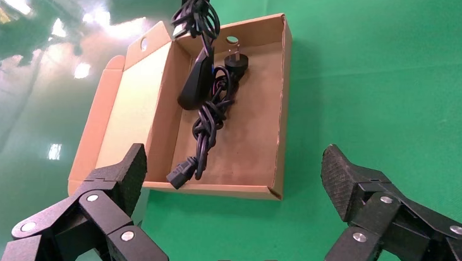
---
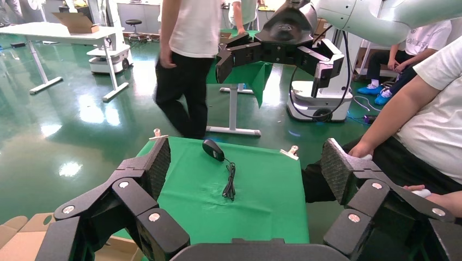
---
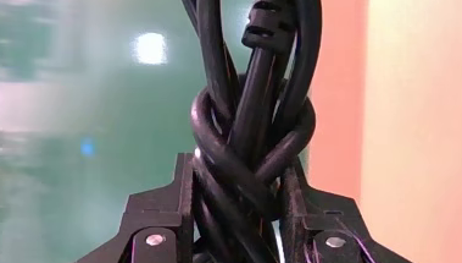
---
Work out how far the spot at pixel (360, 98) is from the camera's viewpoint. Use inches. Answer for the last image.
17.0

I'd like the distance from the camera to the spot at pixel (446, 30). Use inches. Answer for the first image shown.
12.7

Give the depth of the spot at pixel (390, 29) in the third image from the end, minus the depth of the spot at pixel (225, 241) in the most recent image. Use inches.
7.9

